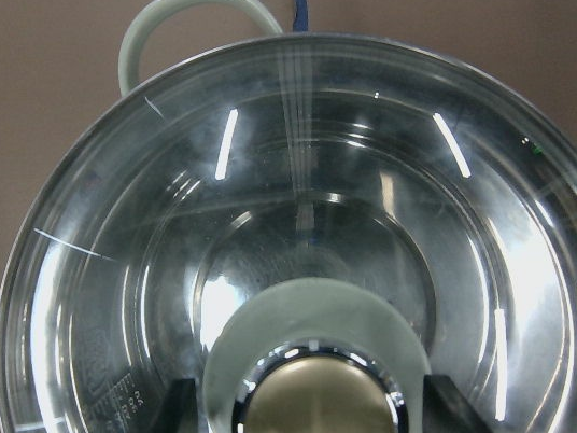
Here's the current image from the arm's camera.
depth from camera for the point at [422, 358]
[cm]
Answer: Around 15.4 centimetres.
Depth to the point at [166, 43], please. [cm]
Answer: Around 32.0 centimetres.
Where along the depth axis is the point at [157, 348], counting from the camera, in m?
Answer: Around 0.248 metres.
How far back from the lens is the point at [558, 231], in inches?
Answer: Around 7.7 inches.
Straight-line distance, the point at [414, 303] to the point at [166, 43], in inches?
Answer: Around 8.8 inches.
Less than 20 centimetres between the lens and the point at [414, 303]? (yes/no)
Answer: No.
